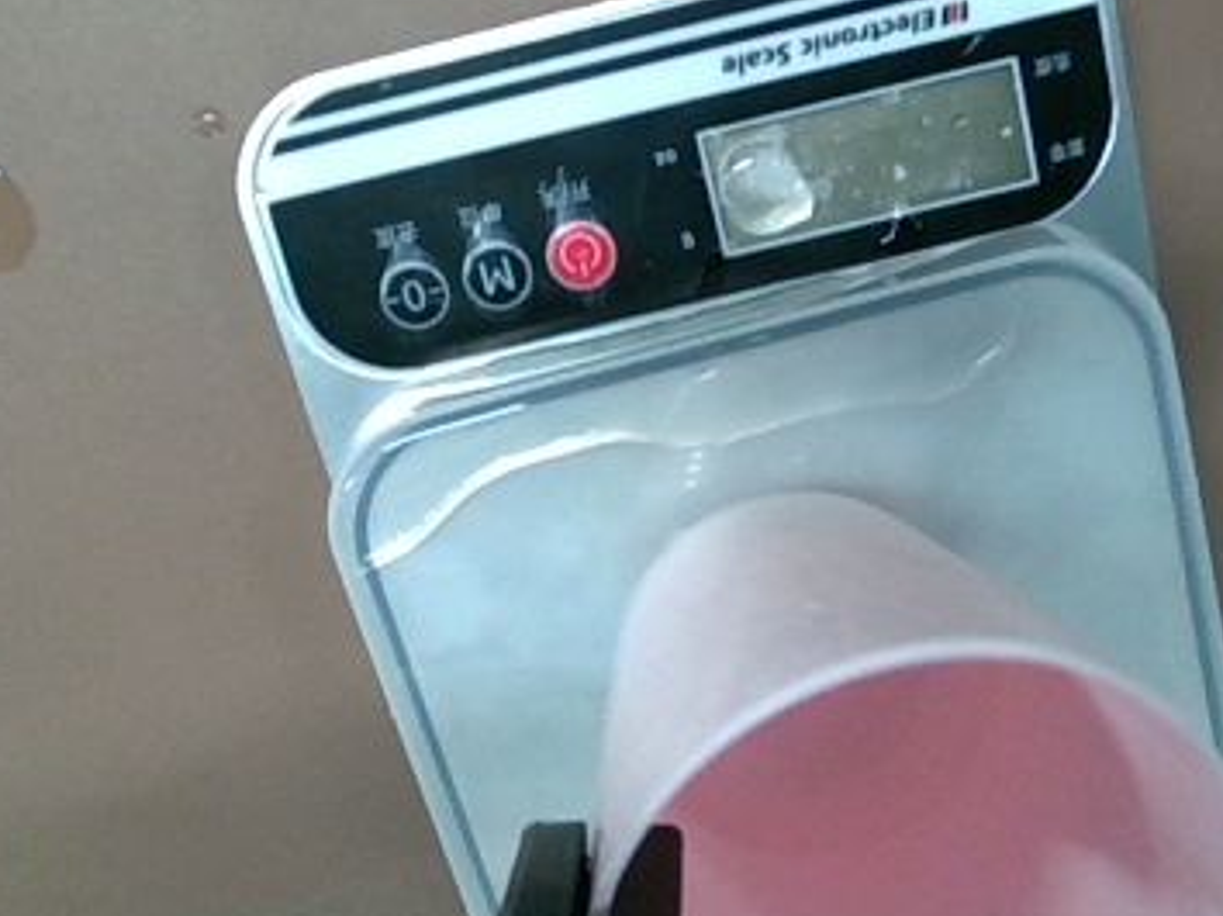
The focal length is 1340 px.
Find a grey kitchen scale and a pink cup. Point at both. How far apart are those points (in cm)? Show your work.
Grey kitchen scale: at (640, 264), depth ≈ 22.5 cm
Pink cup: at (931, 810), depth ≈ 22.7 cm
Offset in the image plane ≈ 10.5 cm
Depth offset = 22.7 - 22.5 = 0.2 cm
Total distance = √(offset in the image plane² + depth offset²) = √(10.5² + 0.2²) = 10.5 cm
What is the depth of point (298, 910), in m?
0.283
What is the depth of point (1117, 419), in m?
0.220
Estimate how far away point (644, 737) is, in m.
0.165
